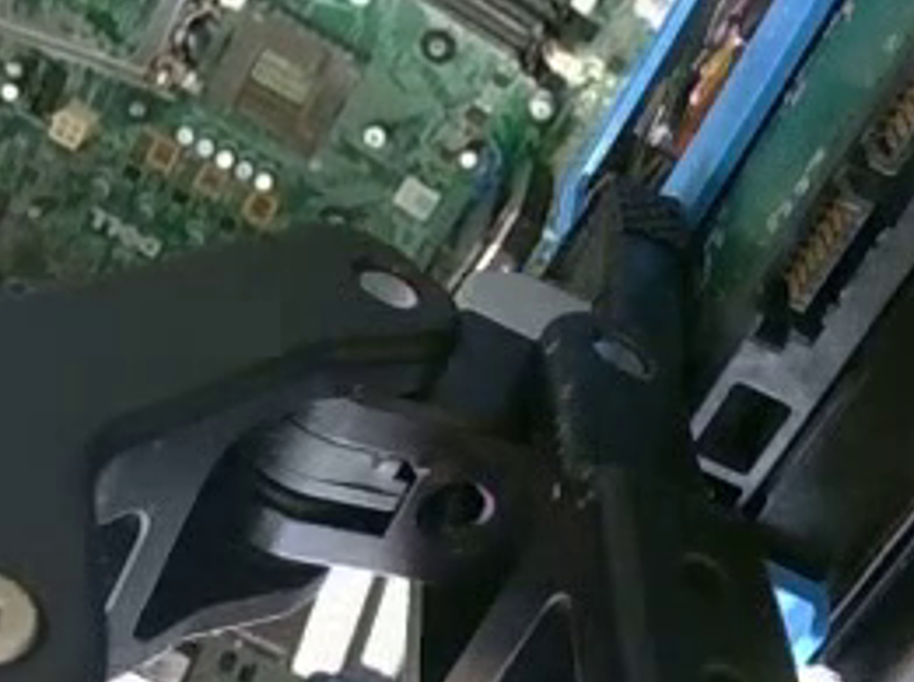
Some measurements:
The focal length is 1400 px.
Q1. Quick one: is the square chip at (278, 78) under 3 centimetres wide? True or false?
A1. False

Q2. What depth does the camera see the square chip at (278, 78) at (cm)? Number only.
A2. 45.9

